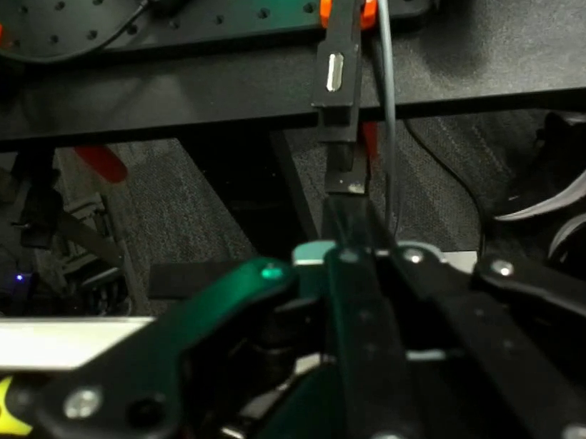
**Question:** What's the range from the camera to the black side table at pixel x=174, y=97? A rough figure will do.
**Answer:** That's 12 in.

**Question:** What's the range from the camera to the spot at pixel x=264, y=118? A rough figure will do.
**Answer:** That's 11 in.

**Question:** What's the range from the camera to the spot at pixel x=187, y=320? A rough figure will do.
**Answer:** That's 4 in.

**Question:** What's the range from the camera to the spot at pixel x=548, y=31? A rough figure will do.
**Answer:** That's 10 in.

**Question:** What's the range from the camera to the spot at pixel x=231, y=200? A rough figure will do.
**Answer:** That's 23 in.

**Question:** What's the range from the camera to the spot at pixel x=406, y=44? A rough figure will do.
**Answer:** That's 11 in.

